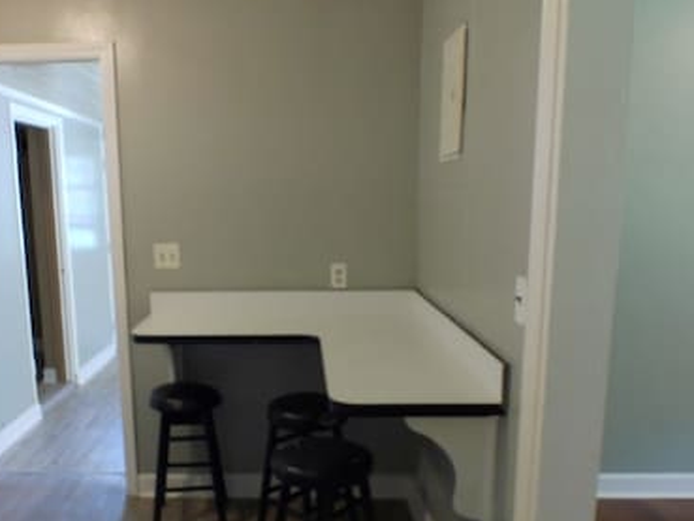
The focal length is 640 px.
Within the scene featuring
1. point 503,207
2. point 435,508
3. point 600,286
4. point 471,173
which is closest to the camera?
point 600,286

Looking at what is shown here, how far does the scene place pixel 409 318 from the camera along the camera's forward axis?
2844mm

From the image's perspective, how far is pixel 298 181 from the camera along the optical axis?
9.51 feet

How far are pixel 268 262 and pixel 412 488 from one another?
125 cm

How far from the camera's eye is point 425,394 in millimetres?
1714

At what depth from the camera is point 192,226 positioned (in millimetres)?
2861

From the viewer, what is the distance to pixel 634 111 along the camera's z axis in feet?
9.35

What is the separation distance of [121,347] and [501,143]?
196 cm

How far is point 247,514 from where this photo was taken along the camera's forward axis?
2.78 metres

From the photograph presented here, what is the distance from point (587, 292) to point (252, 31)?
1.97 meters

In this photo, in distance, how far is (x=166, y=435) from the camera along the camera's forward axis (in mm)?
2578

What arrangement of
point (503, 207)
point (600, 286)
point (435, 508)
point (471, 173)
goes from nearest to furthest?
point (600, 286) < point (503, 207) < point (471, 173) < point (435, 508)

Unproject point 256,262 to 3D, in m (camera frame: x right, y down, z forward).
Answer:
(-0.42, 0.01, 2.90)

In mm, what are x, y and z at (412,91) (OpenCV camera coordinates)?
(270, -720, 2907)

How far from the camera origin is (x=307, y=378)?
9.74 feet

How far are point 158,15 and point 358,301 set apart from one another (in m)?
1.51

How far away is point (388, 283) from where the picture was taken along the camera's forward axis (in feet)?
9.72

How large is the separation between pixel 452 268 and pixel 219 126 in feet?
4.09

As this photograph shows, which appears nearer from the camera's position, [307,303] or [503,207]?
[503,207]

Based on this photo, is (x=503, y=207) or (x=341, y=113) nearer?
(x=503, y=207)

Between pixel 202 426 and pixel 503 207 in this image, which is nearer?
pixel 503 207

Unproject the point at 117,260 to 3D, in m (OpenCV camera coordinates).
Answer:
(-1.04, 0.00, 2.81)

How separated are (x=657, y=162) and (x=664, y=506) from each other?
4.97ft
